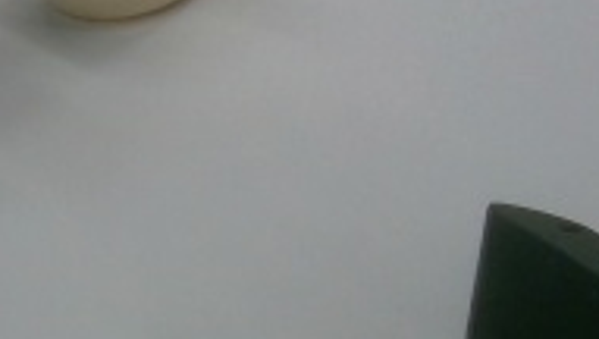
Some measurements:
| closer one (pixel (199,218), pixel (243,83)) | pixel (199,218) |
| point-to-point distance pixel (73,142)–pixel (243,83) (centimetres) | 8 |
| depth of pixel (48,67) (centimetres) | 32 |
| estimated depth of pixel (152,155) (centimetres) | 28 |
| depth of pixel (73,142) (centimetres) | 28 |
| pixel (83,54) depth value (centimetres) | 33 |
| camera-to-pixel (205,26) distance (centimetres) | 35 |
